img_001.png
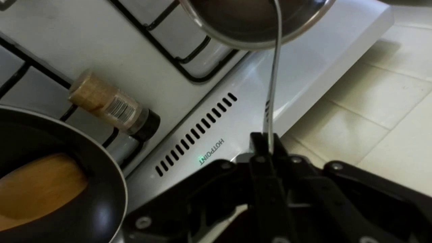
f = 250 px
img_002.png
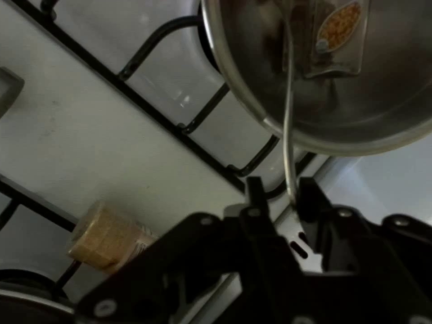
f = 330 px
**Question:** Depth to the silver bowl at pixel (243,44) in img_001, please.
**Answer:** 249 millimeters.

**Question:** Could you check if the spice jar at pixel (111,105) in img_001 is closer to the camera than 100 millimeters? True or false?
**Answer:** False.

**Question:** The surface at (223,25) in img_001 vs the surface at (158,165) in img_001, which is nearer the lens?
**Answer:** The surface at (223,25) in img_001.

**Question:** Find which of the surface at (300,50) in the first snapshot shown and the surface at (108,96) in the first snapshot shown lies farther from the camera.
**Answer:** The surface at (300,50) in the first snapshot shown.

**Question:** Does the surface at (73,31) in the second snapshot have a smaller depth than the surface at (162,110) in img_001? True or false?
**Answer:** True.

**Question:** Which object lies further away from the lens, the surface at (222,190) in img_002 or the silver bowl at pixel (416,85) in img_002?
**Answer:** The surface at (222,190) in img_002.

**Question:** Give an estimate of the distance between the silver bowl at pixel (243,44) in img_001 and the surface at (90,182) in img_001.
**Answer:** 256 millimeters.

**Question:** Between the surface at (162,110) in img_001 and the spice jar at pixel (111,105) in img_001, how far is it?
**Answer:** 91 millimeters.

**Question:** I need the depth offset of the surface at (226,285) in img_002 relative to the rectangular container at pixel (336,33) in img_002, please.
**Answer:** 111 millimeters.

